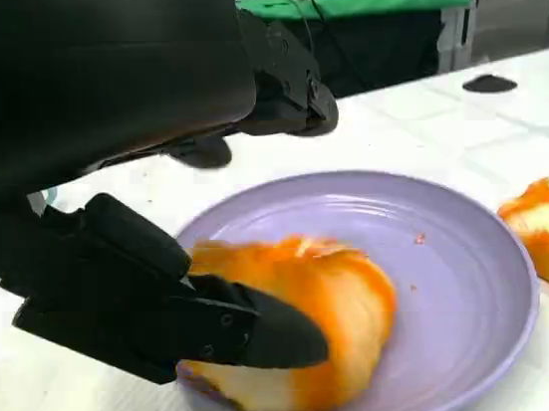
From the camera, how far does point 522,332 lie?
0.163 metres

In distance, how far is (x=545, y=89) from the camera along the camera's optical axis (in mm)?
488

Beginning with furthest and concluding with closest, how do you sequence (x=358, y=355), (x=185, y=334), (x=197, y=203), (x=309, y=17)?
(x=309, y=17)
(x=197, y=203)
(x=358, y=355)
(x=185, y=334)

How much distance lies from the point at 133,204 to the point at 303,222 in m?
0.184

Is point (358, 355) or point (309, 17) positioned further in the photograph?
point (309, 17)

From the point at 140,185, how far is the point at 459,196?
0.307 m

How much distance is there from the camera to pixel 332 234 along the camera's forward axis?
276mm

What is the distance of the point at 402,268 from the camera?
0.787 ft

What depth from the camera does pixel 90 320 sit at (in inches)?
3.87

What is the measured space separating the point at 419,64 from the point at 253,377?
888mm

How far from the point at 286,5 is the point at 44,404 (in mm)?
756

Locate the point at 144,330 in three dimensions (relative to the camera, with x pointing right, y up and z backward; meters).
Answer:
(-0.035, -0.034, -0.104)

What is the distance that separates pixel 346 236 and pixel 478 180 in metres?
0.137

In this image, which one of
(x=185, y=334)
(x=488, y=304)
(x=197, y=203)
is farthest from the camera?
(x=197, y=203)

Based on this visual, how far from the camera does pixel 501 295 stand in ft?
0.648

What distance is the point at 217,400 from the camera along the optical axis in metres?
0.158

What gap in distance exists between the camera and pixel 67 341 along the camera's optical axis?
98mm

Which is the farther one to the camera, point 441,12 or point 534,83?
point 441,12

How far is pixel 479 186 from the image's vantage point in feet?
1.048

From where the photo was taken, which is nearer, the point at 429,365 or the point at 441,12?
the point at 429,365

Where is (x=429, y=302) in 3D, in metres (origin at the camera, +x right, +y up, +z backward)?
(0.085, -0.053, -0.215)

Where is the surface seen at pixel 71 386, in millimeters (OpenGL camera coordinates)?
(-110, -98, -204)

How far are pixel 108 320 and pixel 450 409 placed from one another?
0.403 feet
